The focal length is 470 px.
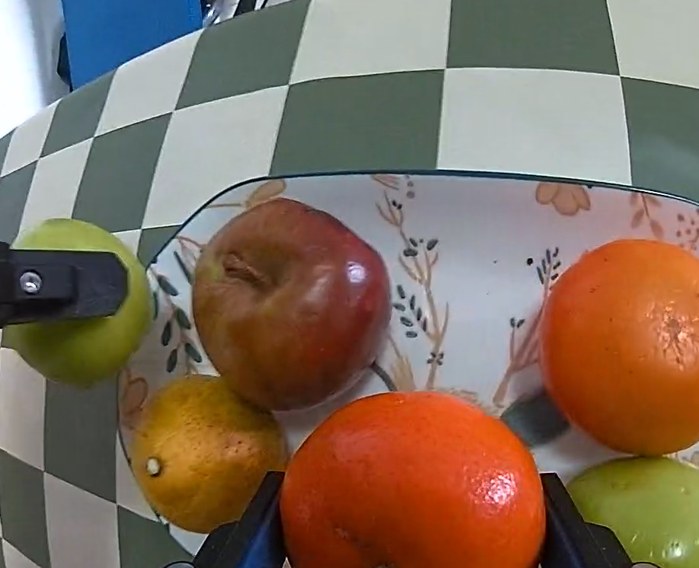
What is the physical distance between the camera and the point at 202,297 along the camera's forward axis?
0.451 ft

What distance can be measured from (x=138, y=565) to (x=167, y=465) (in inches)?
5.12

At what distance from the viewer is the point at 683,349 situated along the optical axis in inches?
3.65

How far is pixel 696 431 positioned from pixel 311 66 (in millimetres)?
230

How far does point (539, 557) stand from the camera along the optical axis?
7.9cm

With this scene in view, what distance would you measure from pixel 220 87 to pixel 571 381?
0.776 ft

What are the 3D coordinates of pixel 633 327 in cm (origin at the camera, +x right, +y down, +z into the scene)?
(6.9, 0.9, 10.0)

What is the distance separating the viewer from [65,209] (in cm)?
28.0

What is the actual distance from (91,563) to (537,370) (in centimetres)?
26.9

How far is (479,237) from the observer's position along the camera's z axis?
161mm

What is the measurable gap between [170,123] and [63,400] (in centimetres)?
17.6

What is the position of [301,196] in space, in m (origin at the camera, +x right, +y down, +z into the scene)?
(-0.019, -0.034, 0.179)

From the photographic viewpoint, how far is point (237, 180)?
224 millimetres

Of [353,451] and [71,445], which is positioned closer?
[353,451]

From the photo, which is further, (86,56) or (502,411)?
(86,56)

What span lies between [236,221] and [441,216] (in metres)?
0.070

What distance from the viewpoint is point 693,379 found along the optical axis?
91 millimetres

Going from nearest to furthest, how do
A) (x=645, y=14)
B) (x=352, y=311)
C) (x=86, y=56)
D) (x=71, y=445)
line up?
1. (x=352, y=311)
2. (x=645, y=14)
3. (x=71, y=445)
4. (x=86, y=56)

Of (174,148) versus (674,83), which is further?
(174,148)

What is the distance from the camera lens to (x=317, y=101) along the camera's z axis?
219 millimetres

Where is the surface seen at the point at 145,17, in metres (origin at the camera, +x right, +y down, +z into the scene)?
(-0.361, -0.470, 0.661)

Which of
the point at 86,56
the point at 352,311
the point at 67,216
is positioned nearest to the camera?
the point at 352,311

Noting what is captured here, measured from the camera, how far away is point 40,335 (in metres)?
0.122
